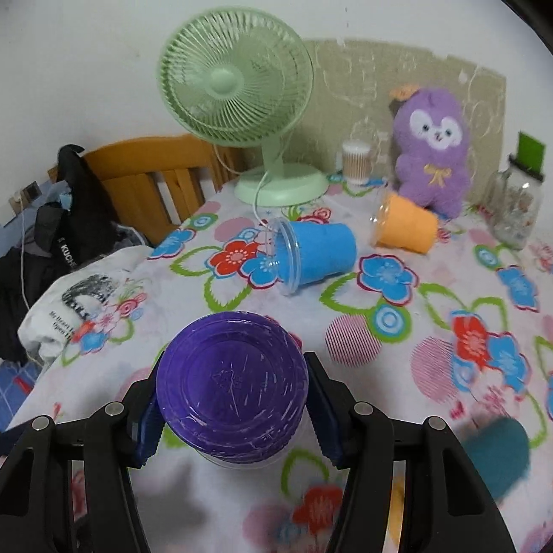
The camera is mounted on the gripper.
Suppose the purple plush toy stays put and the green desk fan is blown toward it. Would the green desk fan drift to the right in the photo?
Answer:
yes
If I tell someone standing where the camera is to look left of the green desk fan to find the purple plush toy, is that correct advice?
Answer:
no
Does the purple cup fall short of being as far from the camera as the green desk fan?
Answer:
yes
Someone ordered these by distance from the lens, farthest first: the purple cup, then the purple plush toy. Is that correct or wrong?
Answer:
wrong
